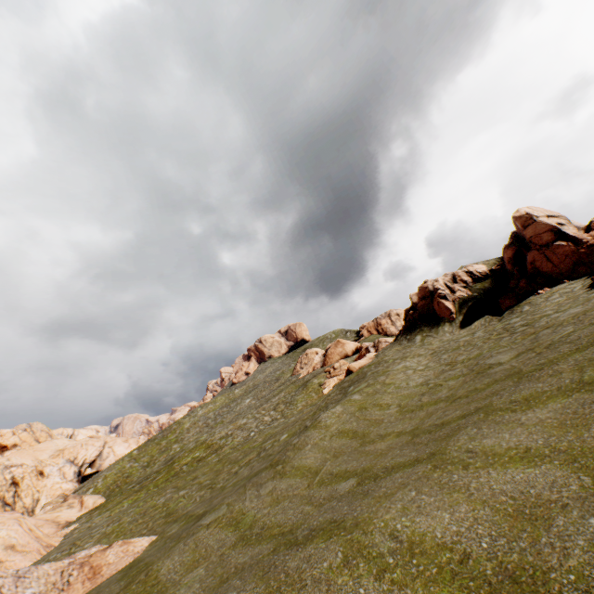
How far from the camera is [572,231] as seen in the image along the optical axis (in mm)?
24391

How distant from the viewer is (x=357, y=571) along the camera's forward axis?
4840 mm

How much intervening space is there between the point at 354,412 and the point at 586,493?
533 inches

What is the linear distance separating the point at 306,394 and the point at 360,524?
46799 mm

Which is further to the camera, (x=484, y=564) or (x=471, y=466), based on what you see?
(x=471, y=466)

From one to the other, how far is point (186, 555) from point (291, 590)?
728 centimetres

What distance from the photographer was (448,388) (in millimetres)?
15383

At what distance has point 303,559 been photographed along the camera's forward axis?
231 inches

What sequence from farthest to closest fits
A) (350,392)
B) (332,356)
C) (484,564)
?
1. (332,356)
2. (350,392)
3. (484,564)

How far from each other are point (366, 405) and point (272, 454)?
860cm

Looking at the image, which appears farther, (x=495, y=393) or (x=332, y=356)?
(x=332, y=356)

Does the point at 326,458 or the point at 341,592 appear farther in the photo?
the point at 326,458

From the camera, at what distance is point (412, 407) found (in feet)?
50.0

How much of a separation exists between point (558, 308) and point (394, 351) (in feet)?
47.4

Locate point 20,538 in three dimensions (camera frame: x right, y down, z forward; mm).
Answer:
(-24971, 21865, 26859)

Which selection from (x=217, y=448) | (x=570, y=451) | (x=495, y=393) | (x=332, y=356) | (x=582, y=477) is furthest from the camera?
(x=332, y=356)

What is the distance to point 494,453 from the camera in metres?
6.67

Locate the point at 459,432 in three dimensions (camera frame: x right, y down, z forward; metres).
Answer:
(4.70, 3.89, 8.56)

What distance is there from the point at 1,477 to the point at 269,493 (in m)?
76.1

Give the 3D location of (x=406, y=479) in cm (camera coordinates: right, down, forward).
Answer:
(265, 443, 721)

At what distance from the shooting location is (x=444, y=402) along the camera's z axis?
13.5 m

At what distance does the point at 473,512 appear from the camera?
16.9 feet

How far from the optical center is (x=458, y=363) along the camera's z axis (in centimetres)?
1912
